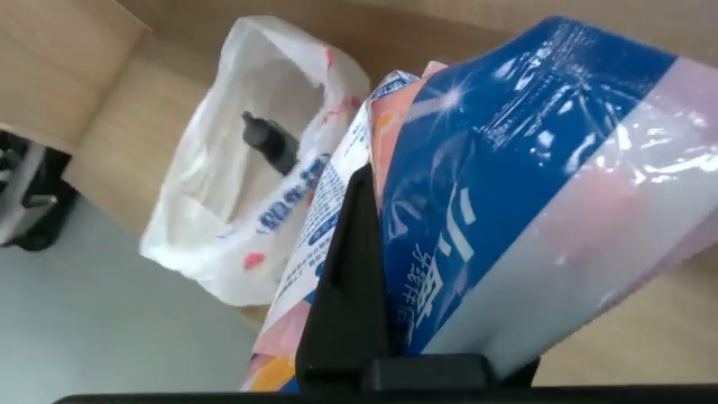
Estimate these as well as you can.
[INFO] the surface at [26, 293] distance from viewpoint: 171.3 centimetres.
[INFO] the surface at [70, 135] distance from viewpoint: 67.7 centimetres.
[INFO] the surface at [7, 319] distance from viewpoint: 170.2 centimetres.
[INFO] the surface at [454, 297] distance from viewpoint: 6.2 centimetres.
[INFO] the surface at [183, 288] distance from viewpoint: 143.2 centimetres.
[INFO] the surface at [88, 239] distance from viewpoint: 169.1 centimetres.
